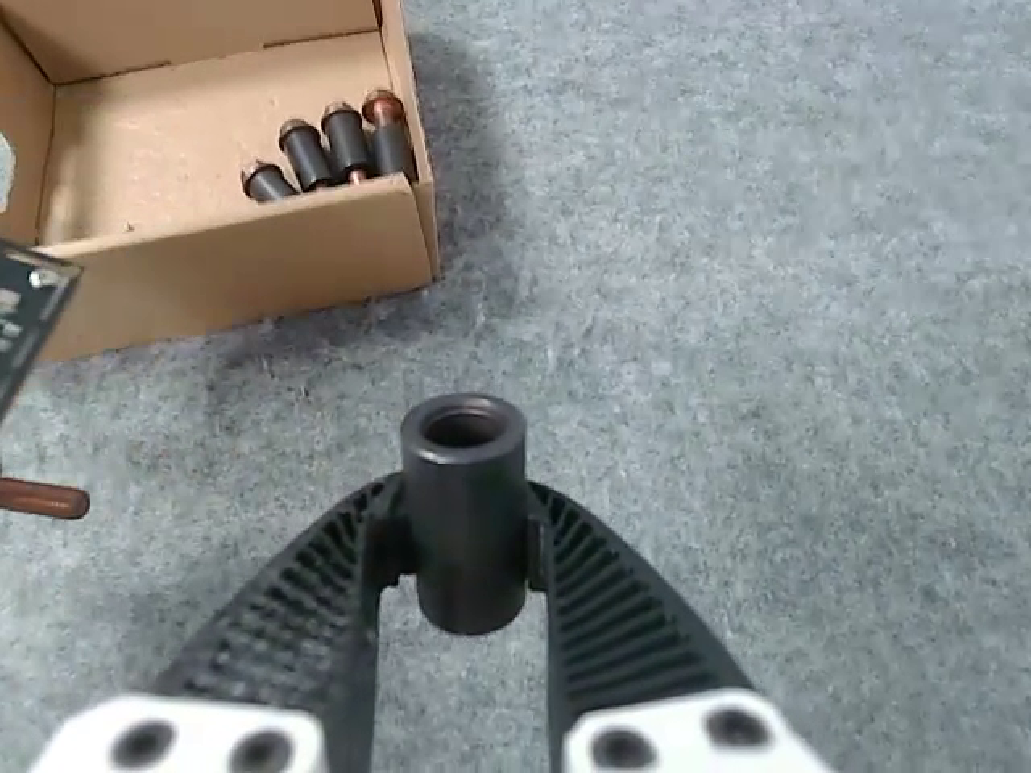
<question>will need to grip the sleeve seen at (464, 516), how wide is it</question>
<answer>about 0.8 in</answer>
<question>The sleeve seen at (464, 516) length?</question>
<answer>about 1.6 in</answer>
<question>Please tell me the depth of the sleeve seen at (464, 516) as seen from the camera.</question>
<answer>about 4.5 in</answer>
